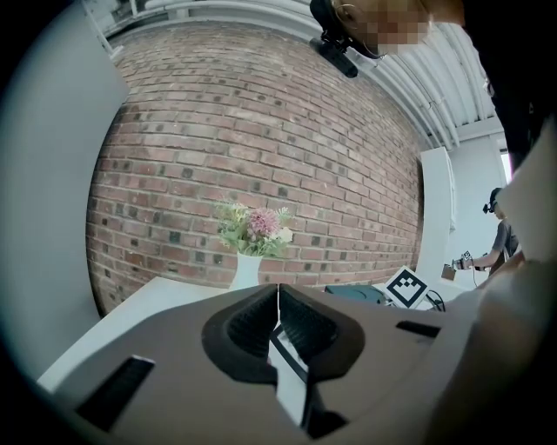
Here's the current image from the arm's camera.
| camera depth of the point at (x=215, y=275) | 452 millimetres |
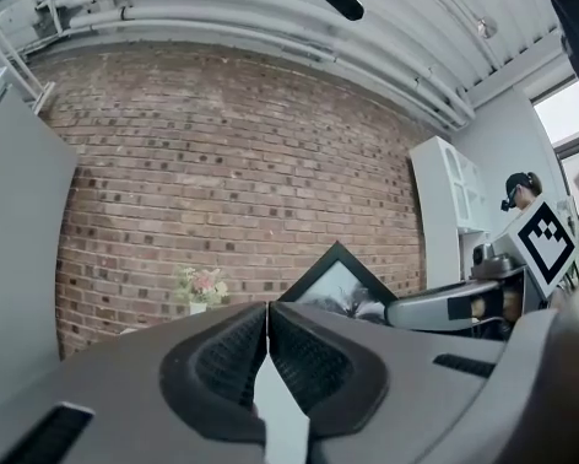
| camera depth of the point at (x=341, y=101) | 1241 millimetres |
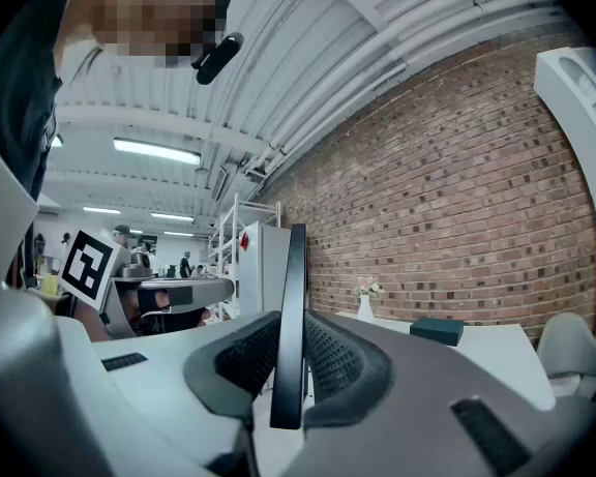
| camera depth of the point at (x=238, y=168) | 2440 millimetres |
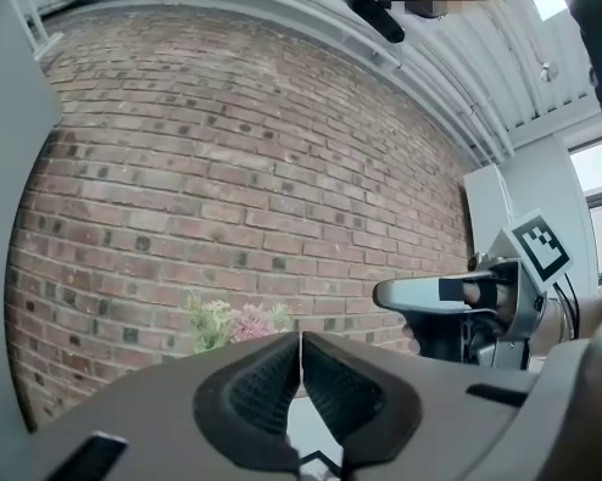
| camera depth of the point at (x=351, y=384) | 62 millimetres |
